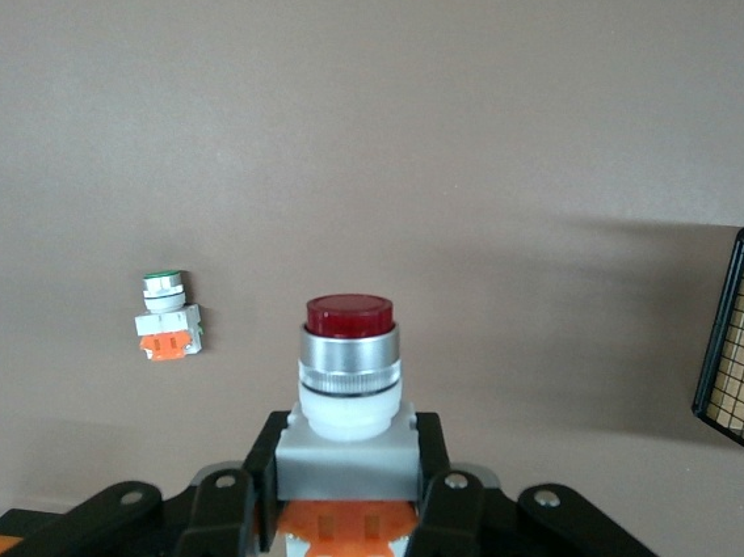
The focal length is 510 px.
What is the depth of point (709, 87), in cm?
38.1
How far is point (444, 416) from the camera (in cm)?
40.8
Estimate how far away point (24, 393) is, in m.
0.396
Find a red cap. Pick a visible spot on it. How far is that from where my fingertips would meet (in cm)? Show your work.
Where the fingertips would meet: at (352, 458), depth ≈ 16.4 cm
Red cap: at (341, 316), depth ≈ 12.9 cm
Forward = object depth − fingertip depth = 12.9 − 16.4 = -3.5 cm
Right of the fingertips ≈ 0.0 cm
Down from the fingertips ≈ -5.0 cm
Total distance = √(forward² + right² + down²) = √((-3.5)² + 0.0² + (-5.0)²) = 6.1 cm
